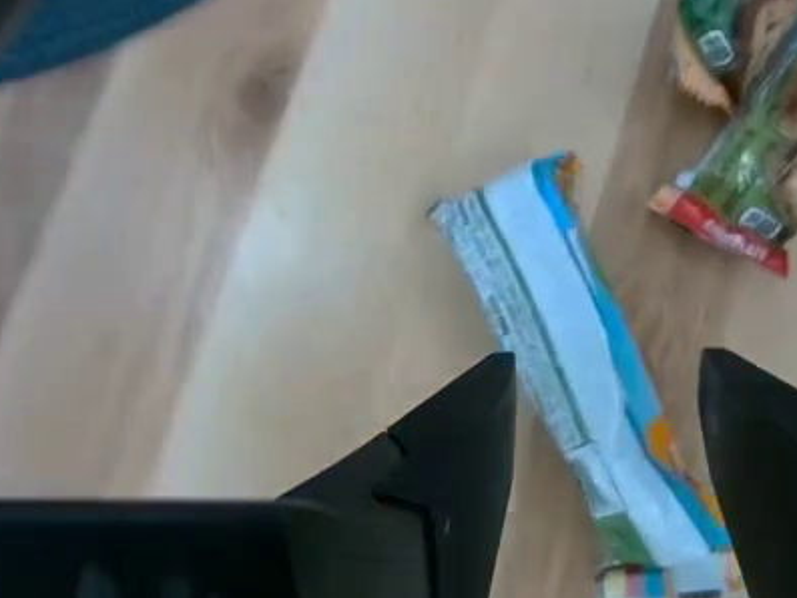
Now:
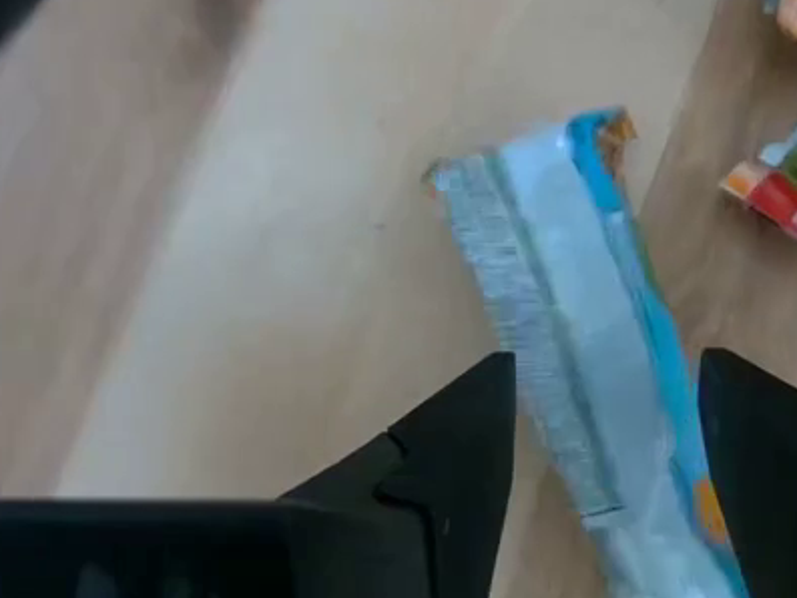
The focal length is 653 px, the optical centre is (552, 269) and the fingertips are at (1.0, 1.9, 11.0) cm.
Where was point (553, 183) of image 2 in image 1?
[524, 210]
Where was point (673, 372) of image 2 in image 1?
[622, 345]
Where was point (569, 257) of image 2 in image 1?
[540, 264]
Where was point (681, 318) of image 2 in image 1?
[627, 304]
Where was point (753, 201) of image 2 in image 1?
[672, 215]
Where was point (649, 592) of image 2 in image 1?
[618, 504]
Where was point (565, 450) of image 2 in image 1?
[547, 404]
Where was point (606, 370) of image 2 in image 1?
[573, 344]
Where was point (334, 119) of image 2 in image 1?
[355, 172]
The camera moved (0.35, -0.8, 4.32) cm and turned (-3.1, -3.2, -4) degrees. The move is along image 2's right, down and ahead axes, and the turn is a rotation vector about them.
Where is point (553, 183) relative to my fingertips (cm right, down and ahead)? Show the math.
Match in image 1: (524, 210)
Lens distortion: small, but the parallax is too slight for a reliable depth
Depth ≈ 11.9 cm
Right of the camera = (x - centre x) × depth / focal length = (553 - 552) × 11.9 / 653 = 0.0 cm
Down from the camera = (y - centre y) × depth / focal length = (183 - 269) × 11.9 / 653 = -1.6 cm
From the fingertips = (right, down, depth) - fingertips = (0.0, -1.6, 11.9) - (1.0, 1.9, 11.0) = (-1.0, -3.5, 0.9) cm
Would the fingertips close on that exact spot? no
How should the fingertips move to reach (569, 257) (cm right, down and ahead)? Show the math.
Match in image 1: (540, 264)
Lens distortion: small
Without the rotation = (540, 264) rotated by (3.1, 3.2, 4) degrees = (578, 229)
Disparity in y = 229 - 257 = -28 px
Pixels from centre = 229 - 269 = -40 px
Depth = (focal length × move down - pixels from centre × move ahead) / disparity = (653 × (-0.8) - (-40) × 4.32) / (-28) = (-522.4 - (-172.8)) / (-28) = -349.6 / (-28) = 12.5 cm
Right of the camera = (x - centre x) × depth / focal length = (569 - 552) × 12.5 / 653 = 0.3 cm
Down from the camera = (y - centre y) × depth / focal length = (257 - 269) × 12.5 / 653 = -0.2 cm
From the fingertips = (right, down, depth) - fingertips = (0.3, -0.2, 12.5) - (1.0, 1.9, 11.0) = (-0.7, -2.1, 1.5) cm
Would the fingertips close on that exact spot? no
